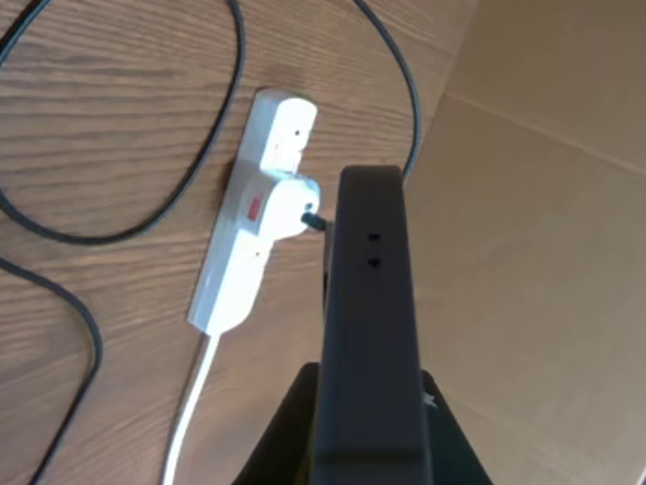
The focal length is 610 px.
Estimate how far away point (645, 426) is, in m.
0.728
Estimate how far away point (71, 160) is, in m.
0.329
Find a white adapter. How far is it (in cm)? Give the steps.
Pixel: (270, 197)
Opposite edges: (221, 205), (302, 231)
Size in pixels = √((302 − 221)² + (231 − 205)²) = 85 px
True size ≈ 6.6 cm
Distance from the camera = focal length × true size / size in pixels = 610 × 6.6 / 85 = 47.4 cm
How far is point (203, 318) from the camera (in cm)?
49.0
